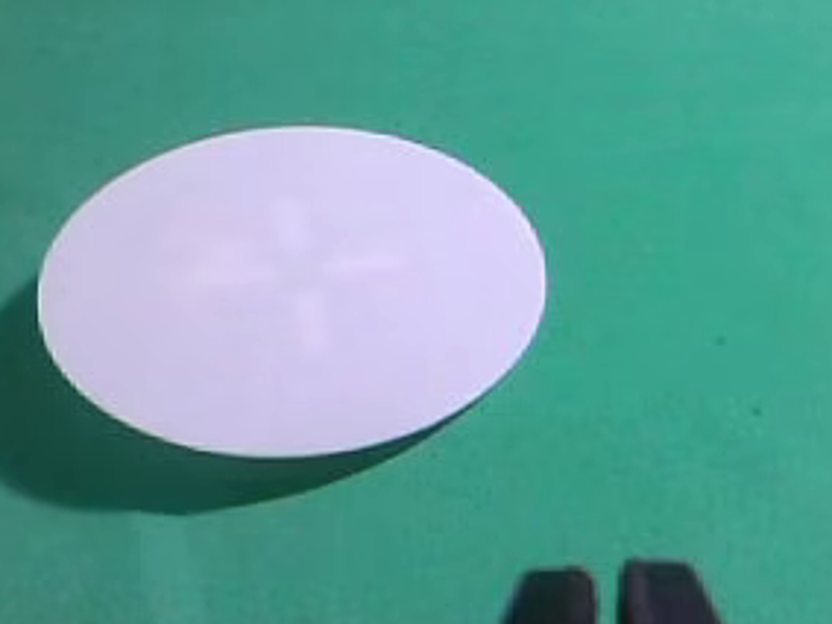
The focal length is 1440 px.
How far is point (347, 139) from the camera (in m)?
0.389
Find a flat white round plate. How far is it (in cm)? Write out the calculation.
Position in the image: (288, 291)
Opposite edges: (39, 291), (546, 291)
Size in the image = 546 - 39 = 507 px
Physical size ≈ 11.9 cm
Depth = focal length × physical size / size in the image = 1440 × 11.9 / 507 = 33.8 cm
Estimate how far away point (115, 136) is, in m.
0.419
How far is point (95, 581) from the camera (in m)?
0.292
